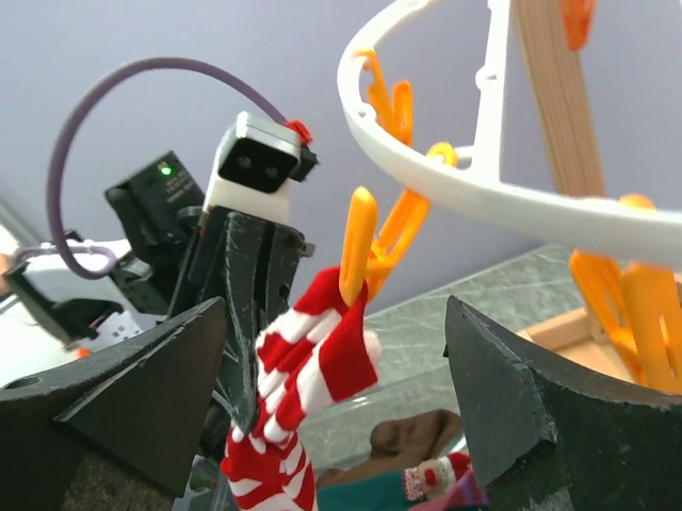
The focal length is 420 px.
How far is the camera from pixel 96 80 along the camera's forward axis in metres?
0.69

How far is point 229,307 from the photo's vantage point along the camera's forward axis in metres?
0.24

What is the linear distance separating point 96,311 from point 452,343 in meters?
0.54

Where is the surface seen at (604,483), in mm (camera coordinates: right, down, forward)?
(36, 32, 58)

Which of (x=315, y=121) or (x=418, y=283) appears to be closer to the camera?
(x=315, y=121)

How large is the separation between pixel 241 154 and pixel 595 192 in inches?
15.85

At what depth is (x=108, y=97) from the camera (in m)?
0.70

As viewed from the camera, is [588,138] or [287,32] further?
[287,32]

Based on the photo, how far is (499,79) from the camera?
187 millimetres

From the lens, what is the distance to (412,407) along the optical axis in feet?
2.14

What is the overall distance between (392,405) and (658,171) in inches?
20.54

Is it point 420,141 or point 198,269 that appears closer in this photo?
point 198,269

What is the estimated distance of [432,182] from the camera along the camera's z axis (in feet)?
0.51

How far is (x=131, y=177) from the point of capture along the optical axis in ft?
0.97

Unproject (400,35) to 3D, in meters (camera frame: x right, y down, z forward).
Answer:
(0.082, -0.349, 0.666)

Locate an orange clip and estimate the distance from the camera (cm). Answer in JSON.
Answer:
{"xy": [361, 248], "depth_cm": 17.4}

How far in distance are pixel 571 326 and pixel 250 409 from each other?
1.748 feet

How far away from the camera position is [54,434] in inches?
2.46
